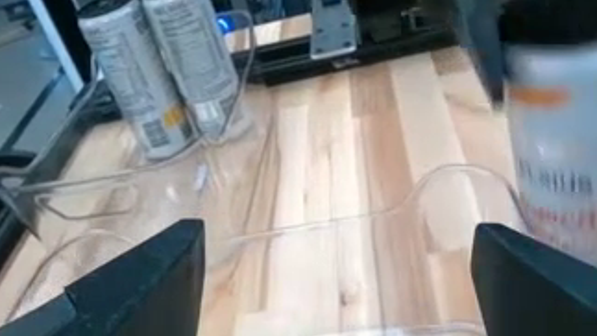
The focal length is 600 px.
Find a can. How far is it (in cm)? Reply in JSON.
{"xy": [111, 21], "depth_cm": 55.2}
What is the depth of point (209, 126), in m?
0.546
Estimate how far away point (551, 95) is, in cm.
21.8
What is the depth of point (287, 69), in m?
0.699
